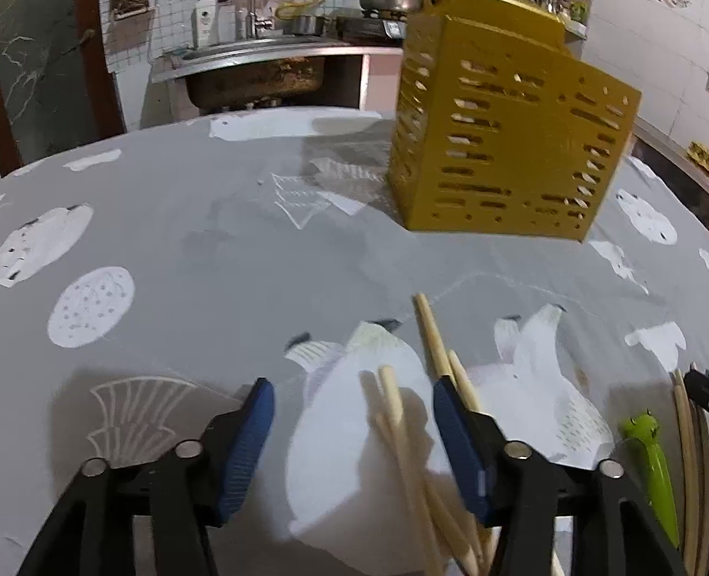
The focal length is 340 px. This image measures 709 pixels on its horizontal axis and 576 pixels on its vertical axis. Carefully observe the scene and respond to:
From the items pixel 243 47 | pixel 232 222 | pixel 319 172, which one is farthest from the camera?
pixel 243 47

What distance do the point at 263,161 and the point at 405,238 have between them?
0.450 ft

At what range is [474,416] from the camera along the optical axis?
87 millimetres

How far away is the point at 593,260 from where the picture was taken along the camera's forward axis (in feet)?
0.67

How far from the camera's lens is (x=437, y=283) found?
0.18 m

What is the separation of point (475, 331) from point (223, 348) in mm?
118

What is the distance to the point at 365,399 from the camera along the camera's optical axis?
0.13 meters

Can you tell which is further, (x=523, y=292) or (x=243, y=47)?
(x=243, y=47)

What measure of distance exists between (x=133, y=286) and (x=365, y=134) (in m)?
0.24

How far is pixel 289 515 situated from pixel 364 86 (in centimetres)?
111.4

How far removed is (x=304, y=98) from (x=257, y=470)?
125.5 centimetres

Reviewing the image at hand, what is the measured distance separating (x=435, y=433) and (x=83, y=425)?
0.15m

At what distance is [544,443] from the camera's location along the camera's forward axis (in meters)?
0.12

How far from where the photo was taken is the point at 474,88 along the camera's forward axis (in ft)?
0.47

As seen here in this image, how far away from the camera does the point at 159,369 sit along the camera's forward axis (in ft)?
0.43

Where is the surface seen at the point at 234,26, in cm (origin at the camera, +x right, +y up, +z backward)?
(-47.6, 106.2, -100.6)

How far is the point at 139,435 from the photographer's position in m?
0.11

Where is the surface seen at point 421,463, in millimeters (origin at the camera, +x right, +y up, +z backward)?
(25, -66, -114)

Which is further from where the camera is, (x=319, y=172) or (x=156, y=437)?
(x=319, y=172)

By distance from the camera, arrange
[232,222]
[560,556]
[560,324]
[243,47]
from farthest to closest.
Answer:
[243,47] → [232,222] → [560,324] → [560,556]

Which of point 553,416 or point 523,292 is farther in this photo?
point 523,292

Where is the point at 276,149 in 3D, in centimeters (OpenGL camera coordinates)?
(-6.7, 12.0, -27.0)

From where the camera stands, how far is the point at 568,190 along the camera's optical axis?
0.629ft
